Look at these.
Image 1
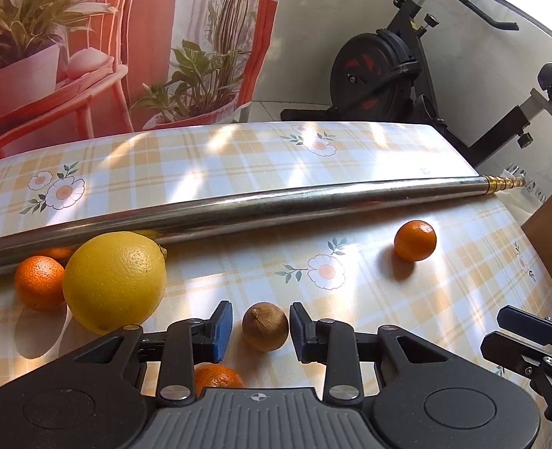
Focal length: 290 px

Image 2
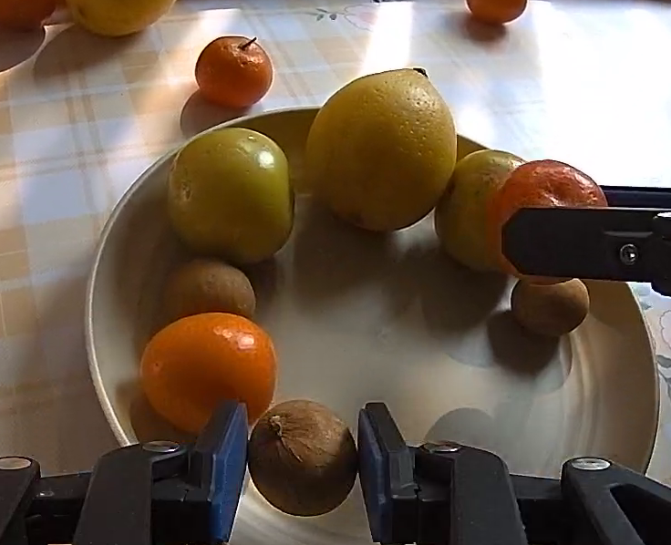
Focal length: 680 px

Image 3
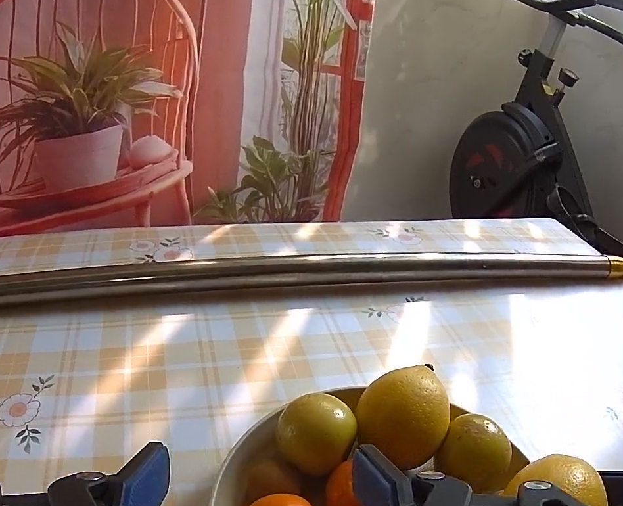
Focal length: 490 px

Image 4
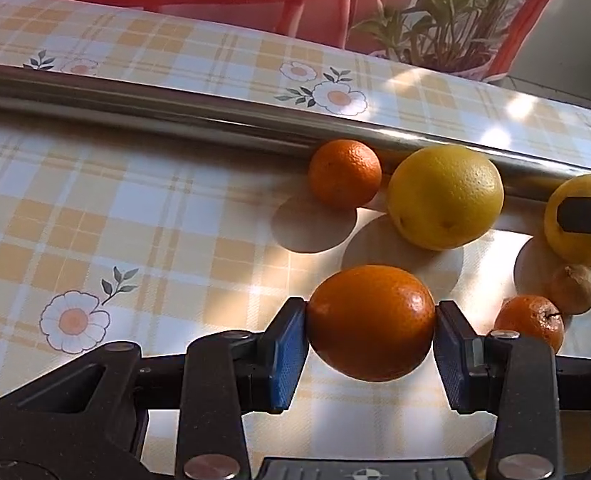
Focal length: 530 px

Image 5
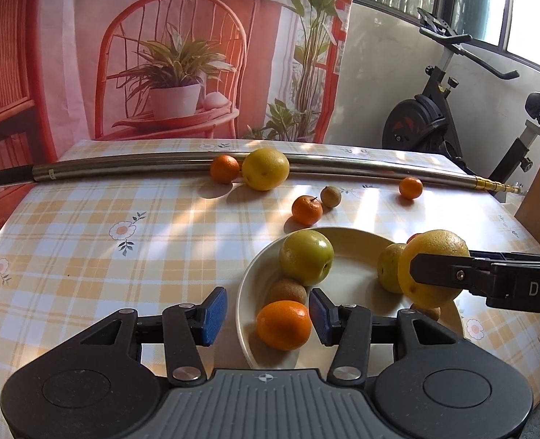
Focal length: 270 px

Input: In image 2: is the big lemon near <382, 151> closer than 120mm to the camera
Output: No.
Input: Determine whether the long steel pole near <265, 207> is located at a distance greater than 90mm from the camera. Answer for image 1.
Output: Yes.
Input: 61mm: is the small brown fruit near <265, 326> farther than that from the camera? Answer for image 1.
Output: Yes.
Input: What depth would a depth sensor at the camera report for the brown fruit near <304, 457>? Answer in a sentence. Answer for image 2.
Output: The depth of the brown fruit near <304, 457> is 135mm.
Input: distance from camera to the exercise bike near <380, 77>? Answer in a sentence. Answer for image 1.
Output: Looking through the camera, the exercise bike near <380, 77> is about 966mm away.
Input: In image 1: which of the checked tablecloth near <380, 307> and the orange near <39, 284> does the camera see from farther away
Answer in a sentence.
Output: Between the checked tablecloth near <380, 307> and the orange near <39, 284>, the object deeper in the scene is the checked tablecloth.
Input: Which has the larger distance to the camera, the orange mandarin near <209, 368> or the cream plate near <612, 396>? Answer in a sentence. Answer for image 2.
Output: Ranking the orange mandarin near <209, 368> and the cream plate near <612, 396> by depth, the farther comes out as the cream plate.
